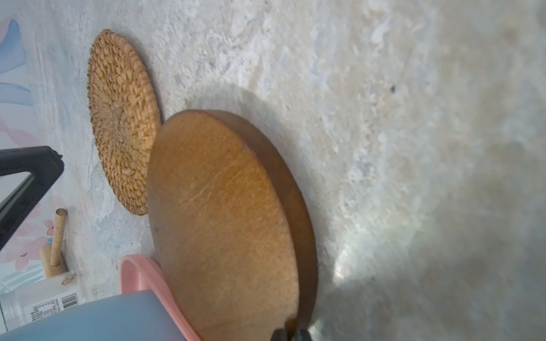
Distance between the surface at (169, 303) and the surface at (421, 205) please

I'd say 14.8cm.

distance camera the surface at (263, 131)

Approximately 10.1cm.

From where this photo was taken, how far away is the surface at (339, 186)?

Maybe 8.1cm.

The surface at (1, 205) is it farther from camera than the surface at (421, 205)?

Yes.

